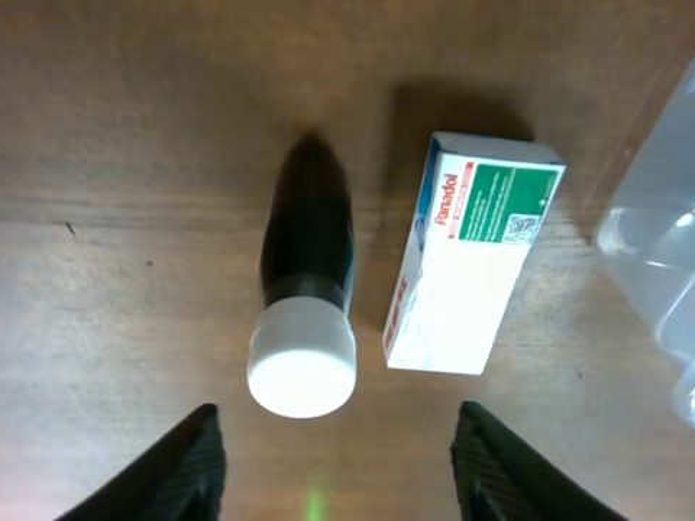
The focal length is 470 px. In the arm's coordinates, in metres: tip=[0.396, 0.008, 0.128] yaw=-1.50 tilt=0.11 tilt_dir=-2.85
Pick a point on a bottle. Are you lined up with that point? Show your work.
Bottle: at (306, 282)
Going straight down, the gripper lands at: (335, 265)
Error right in the picture ≈ -0.009 m
Error up in the picture ≈ -0.001 m
Picture right, in the arm's axes = (cos(yaw), sin(yaw)) = (cos(-1.50), sin(-1.50)) = (0.071, -0.997)
Picture up, in the arm's axes = (-sin(yaw), cos(yaw)) = (0.997, 0.071)
Move = error right * picture right + error up * picture up = -0.009 * (0.071, -0.997) + (-0.001) * (0.997, 0.071) = (-0.002, 0.009) m
New position = tip + move = (0.396, 0.008) + (-0.002, 0.009) = (0.394, 0.017) m
Length of the move = sqrt((-0.002)^2 + 0.009^2) = 0.009 m
Lined up (within 0.02 m)? 0.009 < 0.02, so yes
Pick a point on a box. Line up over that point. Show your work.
Box: at (472, 249)
Going straight down, the gripper lands at: (335, 265)
Error right in the picture ≈ 0.059 m
Error up in the picture ≈ -0.022 m (measured in the arm's xy plane; from this camera angle, the point appears above the landing spot)
Picture right, in the arm's axes = (cos(yaw), sin(yaw)) = (cos(-1.50), sin(-1.50)) = (0.071, -0.997)
Picture up, in the arm's axes = (-sin(yaw), cos(yaw)) = (0.997, 0.071)
Move = error right * picture right + error up * picture up = 0.059 * (0.071, -0.997) + (-0.022) * (0.997, 0.071) = (-0.018, -0.060) m
New position = tip + move = (0.396, 0.008) + (-0.018, -0.060) = (0.378, -0.052) m
Length of the move = sqrt((-0.018)^2 + (-0.060)^2) = 0.063 m
Lined up before moving (within 0.02 m)? 0.063 >= 0.02, so no
